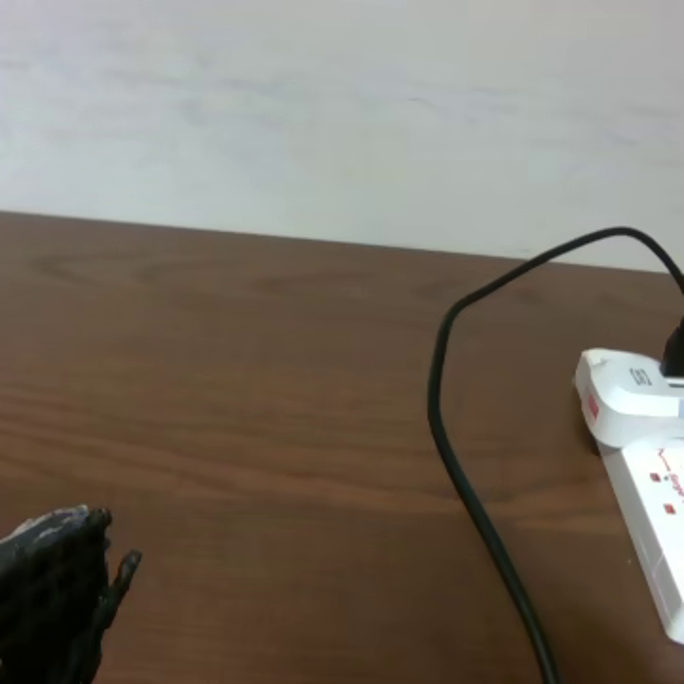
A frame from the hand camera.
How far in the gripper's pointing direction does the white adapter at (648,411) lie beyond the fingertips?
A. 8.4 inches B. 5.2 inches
A
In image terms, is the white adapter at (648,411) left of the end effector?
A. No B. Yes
A
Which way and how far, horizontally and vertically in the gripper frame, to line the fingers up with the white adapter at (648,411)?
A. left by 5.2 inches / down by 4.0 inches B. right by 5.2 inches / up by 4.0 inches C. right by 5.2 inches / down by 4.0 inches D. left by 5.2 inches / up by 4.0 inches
C
